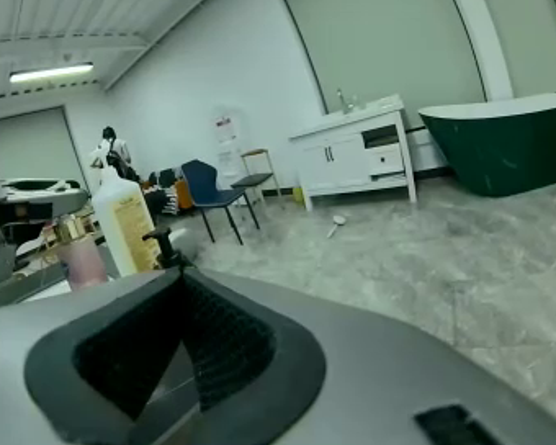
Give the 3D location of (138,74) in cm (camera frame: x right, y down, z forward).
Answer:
(-224.0, -246.4, 317.6)

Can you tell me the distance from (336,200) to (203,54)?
2.424 meters

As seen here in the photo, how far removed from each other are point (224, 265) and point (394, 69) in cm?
234.9

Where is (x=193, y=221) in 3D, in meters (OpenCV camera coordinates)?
(-1.005, 0.017, 2.949)

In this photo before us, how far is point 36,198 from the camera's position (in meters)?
0.176

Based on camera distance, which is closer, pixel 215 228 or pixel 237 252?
pixel 237 252

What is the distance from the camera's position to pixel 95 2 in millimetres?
1413

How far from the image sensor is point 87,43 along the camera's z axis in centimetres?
190.3

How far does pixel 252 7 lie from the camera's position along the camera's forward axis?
7.097 feet

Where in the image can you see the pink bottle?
[82,257]

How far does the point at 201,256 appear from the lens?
217.9cm

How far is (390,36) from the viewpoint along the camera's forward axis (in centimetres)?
200.5

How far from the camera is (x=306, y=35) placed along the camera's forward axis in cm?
223.8

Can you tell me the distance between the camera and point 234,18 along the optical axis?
2287 mm

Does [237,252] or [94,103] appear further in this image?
[94,103]

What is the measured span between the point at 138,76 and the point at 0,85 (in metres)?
2.334

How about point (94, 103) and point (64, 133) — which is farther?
point (94, 103)

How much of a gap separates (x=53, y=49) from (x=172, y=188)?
2.445 m
